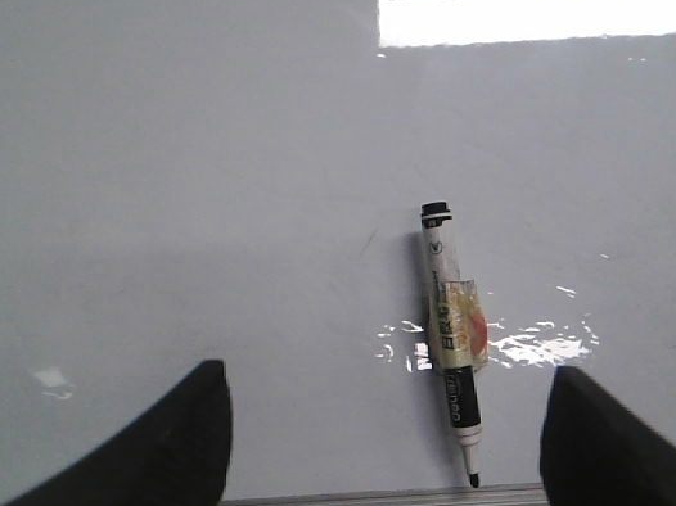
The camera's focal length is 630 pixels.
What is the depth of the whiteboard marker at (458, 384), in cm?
30.1
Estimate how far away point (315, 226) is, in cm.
32.8
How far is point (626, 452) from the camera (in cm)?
8.5
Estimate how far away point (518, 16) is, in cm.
35.2
